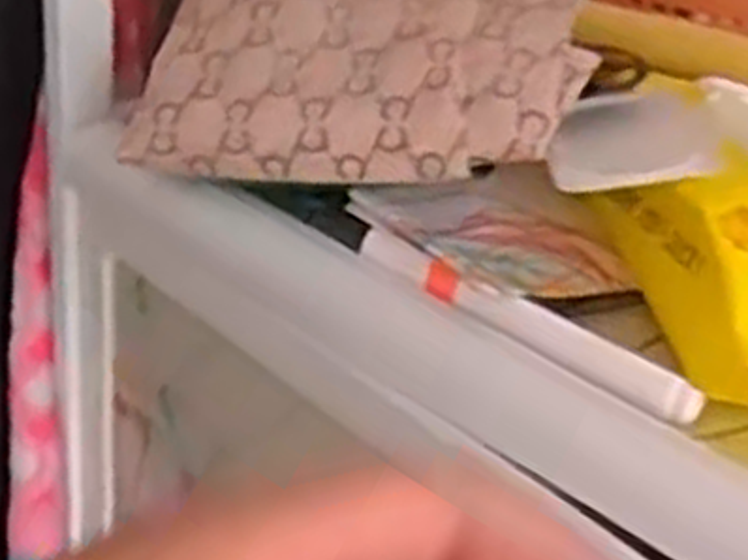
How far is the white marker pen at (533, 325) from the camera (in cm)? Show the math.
Edge pixels: (361, 241), (701, 414)
True size parallel to the image plane ≈ 11.6 cm
Size in pixels = √((701 − 361)² + (414 − 241)²) = 381 px
Focal length ≈ 1450 px
Distance from the camera = focal length × true size / size in pixels = 1450 × 11.6 / 381 = 44.1 cm
